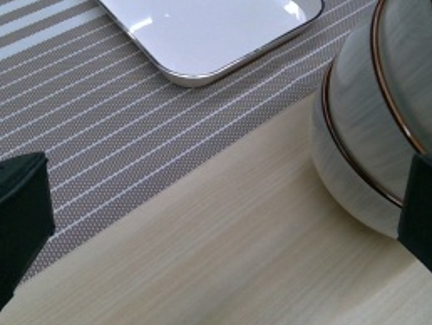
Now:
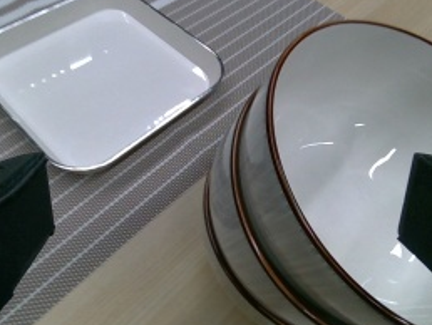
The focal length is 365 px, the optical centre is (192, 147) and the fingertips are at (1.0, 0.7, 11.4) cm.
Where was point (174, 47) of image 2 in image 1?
out of view
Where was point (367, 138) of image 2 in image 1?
out of view
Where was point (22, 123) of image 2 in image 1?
[133, 37]
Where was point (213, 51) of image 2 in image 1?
out of view
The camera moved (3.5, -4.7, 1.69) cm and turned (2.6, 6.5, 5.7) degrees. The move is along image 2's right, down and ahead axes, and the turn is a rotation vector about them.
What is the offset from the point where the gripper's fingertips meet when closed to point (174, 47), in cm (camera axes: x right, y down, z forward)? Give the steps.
In image 1: out of view, so can't triangulate
Estimated depth ≈ 31.2 cm
Right of the camera = (x − centre x) × depth / focal length = (174 − 192) × 31.2 / 365 = -1.5 cm
Down from the camera = (y − centre y) × depth / focal length = (47 − 147) × 31.2 / 365 = -8.5 cm
From the fingertips = (right, down, depth) − fingertips = (-1.5, -8.5, 31.2) − (1.0, 0.7, 11.4) = (-2.5, -9.2, 19.8) cm
Between the fingers? no
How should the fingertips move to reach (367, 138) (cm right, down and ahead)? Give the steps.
In image 1: out of view, so can't triangulate
Estimated depth ≈ 17.6 cm
Right of the camera = (x − centre x) × depth / focal length = (367 − 192) × 17.6 / 365 = 8.4 cm
Down from the camera = (y − centre y) × depth / focal length = (138 − 147) × 17.6 / 365 = -0.4 cm
From the fingertips = (right, down, depth) − fingertips = (8.4, -0.4, 17.6) − (1.0, 0.7, 11.4) = (7.4, -1.1, 6.2) cm
Between the fingers? no
